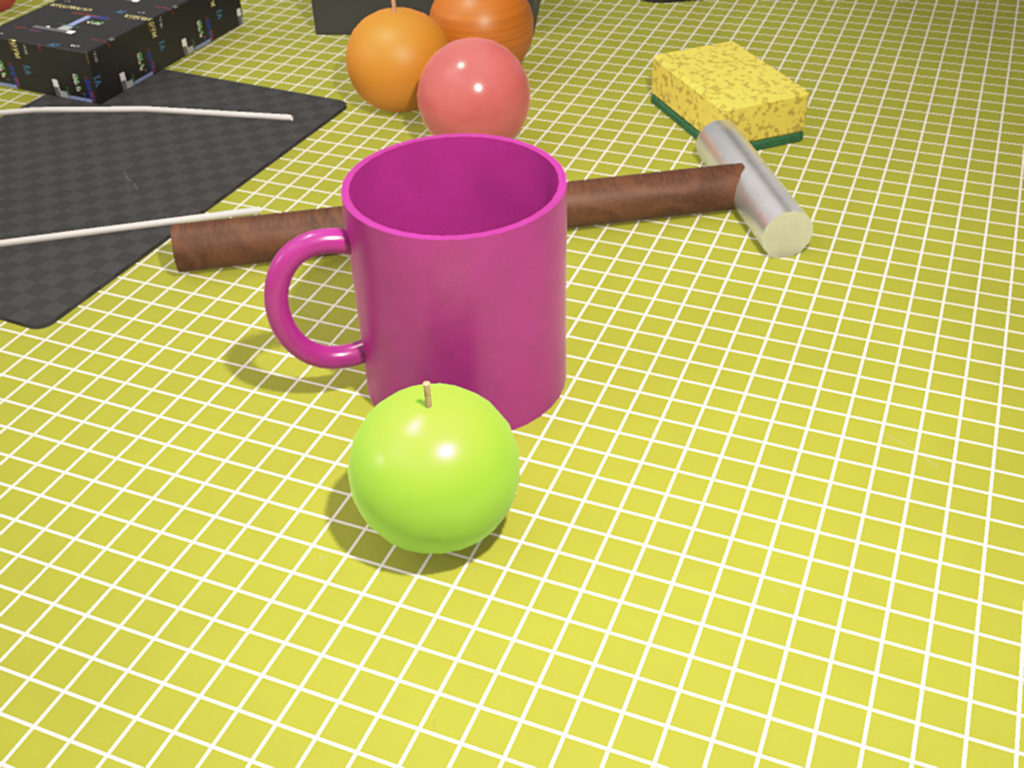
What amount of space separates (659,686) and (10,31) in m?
0.64

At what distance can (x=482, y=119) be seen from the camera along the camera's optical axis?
0.63m

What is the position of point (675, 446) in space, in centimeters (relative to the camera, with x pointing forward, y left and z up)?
(45.2, -6.7, -2.6)

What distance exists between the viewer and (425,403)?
1.258ft

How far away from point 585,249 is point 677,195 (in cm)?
5.7

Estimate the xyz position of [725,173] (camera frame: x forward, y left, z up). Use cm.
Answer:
(58.7, -11.3, 11.1)

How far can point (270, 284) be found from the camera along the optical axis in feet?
1.43

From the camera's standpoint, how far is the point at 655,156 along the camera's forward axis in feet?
2.16

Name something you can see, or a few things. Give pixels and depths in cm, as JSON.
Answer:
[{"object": "ball", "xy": [474, 90], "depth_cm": 62.0}, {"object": "mug", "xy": [447, 285], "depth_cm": 41.3}]

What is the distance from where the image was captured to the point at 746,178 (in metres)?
0.58

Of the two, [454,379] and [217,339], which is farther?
[217,339]

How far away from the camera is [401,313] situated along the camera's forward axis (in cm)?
42.7

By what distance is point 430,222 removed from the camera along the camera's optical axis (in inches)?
19.34

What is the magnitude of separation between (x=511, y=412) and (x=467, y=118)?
0.772 ft

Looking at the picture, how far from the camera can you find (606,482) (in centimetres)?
43.6

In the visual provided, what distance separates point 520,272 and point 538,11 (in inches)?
19.69

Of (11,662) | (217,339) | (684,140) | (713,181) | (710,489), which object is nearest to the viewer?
(11,662)

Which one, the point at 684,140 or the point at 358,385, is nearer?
the point at 358,385
